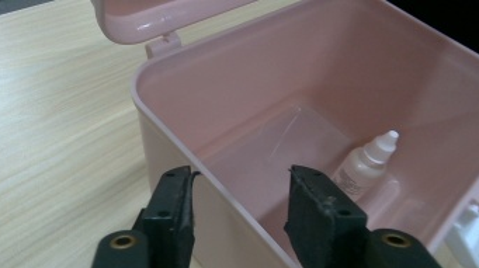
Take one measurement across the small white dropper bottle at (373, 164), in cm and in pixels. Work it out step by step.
Actual size ≈ 2.7 cm
Edge pixels: (357, 148), (383, 174)
Size in the image = √((383 − 357)² + (174 − 148)²) = 37 px
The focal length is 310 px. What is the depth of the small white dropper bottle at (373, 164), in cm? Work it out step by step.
Depth = focal length × actual size / size in the image = 310 × 2.7 / 37 = 22.6 cm
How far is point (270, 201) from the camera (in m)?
0.271
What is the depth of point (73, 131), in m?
0.289
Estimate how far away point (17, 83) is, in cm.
31.5
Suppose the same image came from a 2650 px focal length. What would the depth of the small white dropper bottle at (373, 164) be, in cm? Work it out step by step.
Depth = focal length × actual size / size in the image = 2650 × 2.7 / 37 = 193.4 cm
